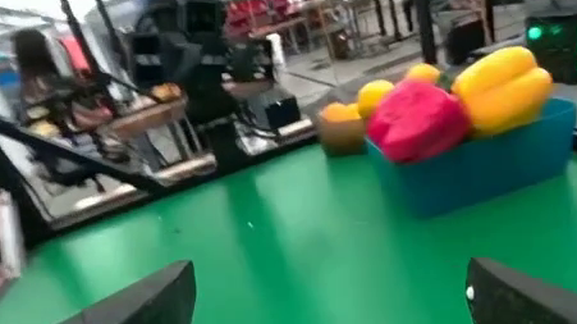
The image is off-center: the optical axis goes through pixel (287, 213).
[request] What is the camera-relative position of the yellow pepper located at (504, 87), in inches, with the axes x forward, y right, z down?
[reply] (15.1, 8.0, -4.4)
